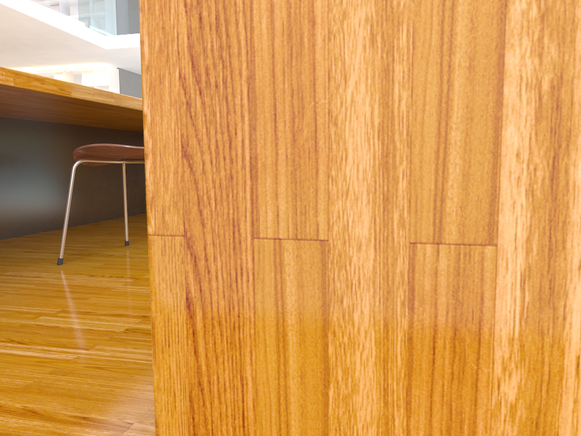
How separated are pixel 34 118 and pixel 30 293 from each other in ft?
4.51

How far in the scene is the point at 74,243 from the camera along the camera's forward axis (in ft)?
7.10

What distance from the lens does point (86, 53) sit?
29.6 ft

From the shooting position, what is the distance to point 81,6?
888 cm

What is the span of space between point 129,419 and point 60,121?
7.42ft

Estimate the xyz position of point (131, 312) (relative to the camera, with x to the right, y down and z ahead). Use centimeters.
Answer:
(-36, 22, 115)

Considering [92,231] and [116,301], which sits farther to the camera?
[92,231]

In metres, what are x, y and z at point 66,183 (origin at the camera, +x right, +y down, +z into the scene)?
(-1.21, -0.19, 2.71)

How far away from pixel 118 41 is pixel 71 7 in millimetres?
5486

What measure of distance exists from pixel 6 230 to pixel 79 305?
1378 millimetres

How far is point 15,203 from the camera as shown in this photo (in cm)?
237

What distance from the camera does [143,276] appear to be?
1.52 m

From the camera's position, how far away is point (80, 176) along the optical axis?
2.82 m

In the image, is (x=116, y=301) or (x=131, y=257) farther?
(x=131, y=257)

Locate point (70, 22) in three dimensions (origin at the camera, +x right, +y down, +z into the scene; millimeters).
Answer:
(-3464, -3071, 7927)

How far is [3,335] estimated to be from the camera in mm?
999

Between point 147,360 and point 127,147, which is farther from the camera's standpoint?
point 127,147

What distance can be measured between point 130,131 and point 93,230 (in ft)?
3.07

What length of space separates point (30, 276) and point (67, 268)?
0.41 feet

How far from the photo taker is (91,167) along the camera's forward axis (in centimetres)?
292

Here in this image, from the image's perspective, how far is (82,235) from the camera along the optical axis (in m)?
2.42

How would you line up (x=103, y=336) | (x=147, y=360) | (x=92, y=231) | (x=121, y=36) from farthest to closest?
1. (x=121, y=36)
2. (x=92, y=231)
3. (x=103, y=336)
4. (x=147, y=360)

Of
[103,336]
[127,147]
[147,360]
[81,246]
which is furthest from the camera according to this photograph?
[81,246]
